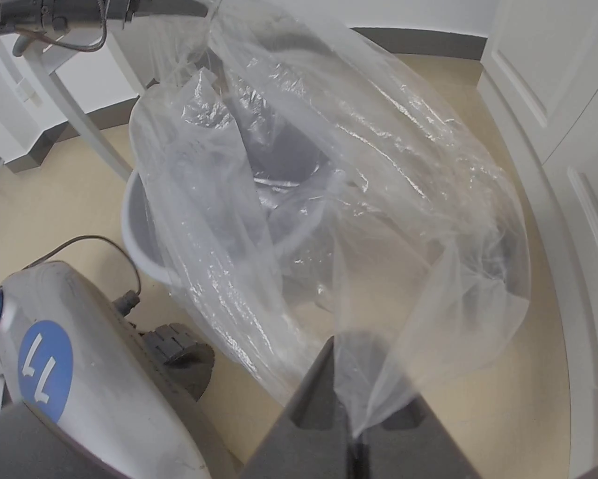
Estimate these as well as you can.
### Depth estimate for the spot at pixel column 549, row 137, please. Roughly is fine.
25 cm

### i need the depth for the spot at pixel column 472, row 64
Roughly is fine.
56 cm

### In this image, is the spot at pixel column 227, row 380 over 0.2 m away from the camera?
Yes

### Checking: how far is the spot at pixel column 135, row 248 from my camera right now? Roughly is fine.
18 cm

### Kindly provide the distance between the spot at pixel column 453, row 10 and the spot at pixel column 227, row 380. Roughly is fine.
108 cm

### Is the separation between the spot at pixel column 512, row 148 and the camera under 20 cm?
No

